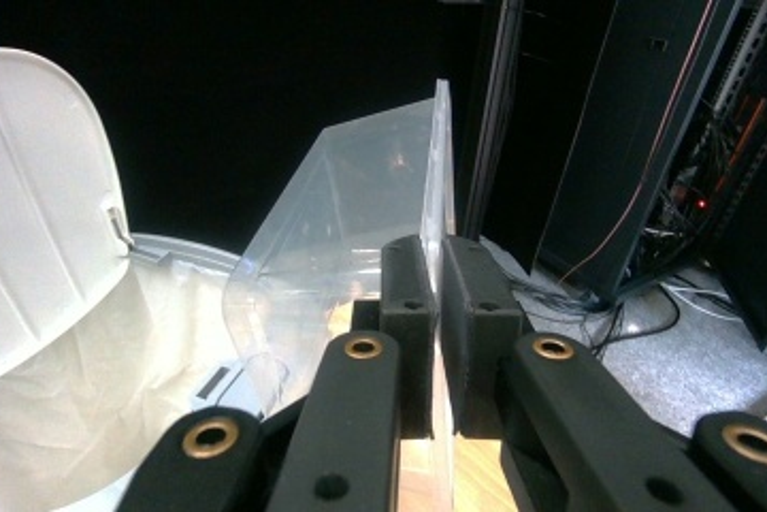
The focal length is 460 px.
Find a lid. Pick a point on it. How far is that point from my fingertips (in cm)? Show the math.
Where the fingertips would meet: at (420, 290), depth ≈ 11.2 cm
Lid: at (28, 214), depth ≈ 24.6 cm
Ahead = object depth - fingertip depth = 24.6 - 11.2 = 13.4 cm
Right of the fingertips ≈ -19.9 cm
Down from the fingertips ≈ -3.1 cm
Total distance = sqrt(ahead^2 + right^2 + down^2) = sqrt(13.4^2 + (-19.9)^2 + (-3.1)^2) = 24.2 cm
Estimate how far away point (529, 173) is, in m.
1.48
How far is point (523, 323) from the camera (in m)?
0.08
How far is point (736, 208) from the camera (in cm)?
168.7
